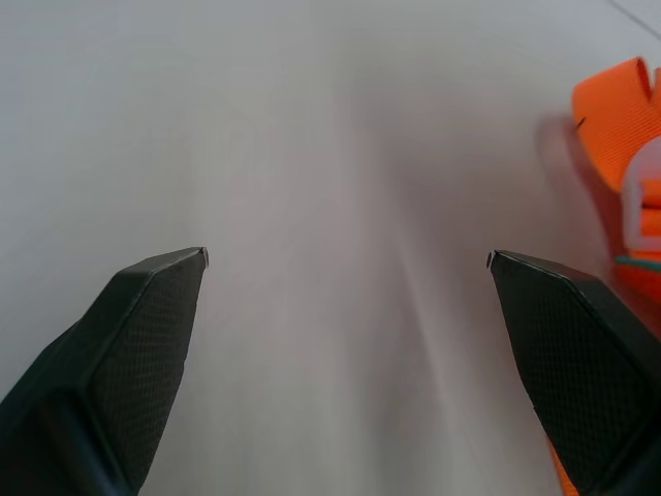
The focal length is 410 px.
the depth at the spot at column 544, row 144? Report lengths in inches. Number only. 7.4
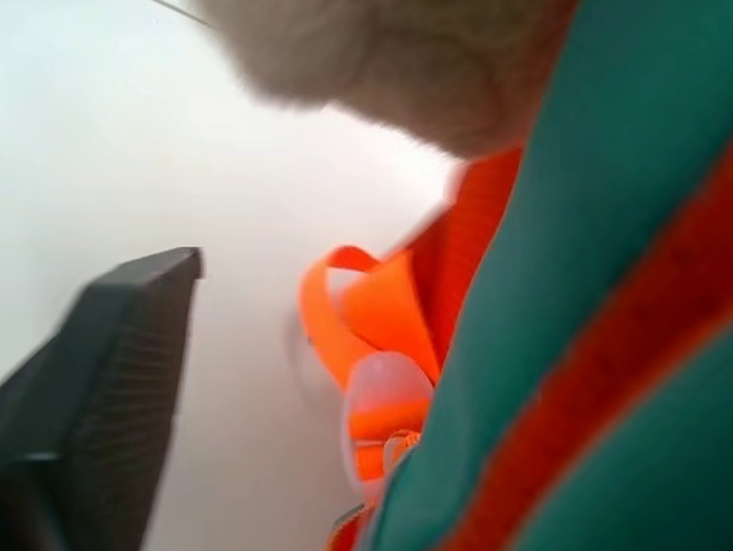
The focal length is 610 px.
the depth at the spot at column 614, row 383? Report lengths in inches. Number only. 2.7
